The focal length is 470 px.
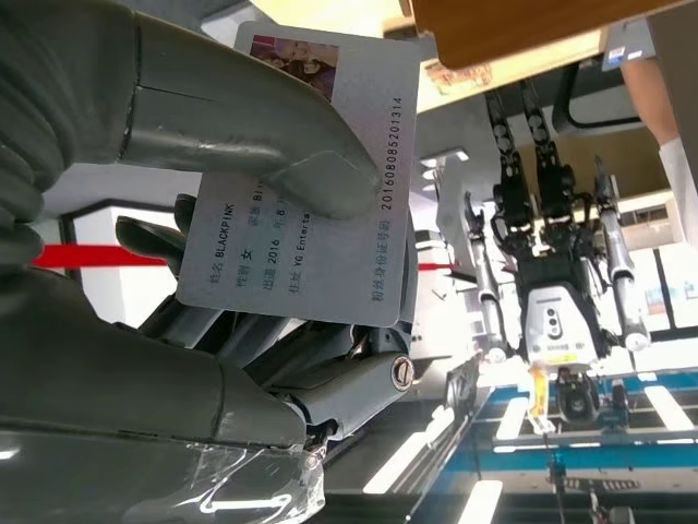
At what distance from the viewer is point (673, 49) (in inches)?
12.98

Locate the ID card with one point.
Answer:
(341, 261)

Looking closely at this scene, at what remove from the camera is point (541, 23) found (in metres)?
0.231

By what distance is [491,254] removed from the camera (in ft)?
7.460

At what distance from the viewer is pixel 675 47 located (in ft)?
1.081

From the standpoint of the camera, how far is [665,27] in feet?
1.100

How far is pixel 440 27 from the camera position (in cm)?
24.7
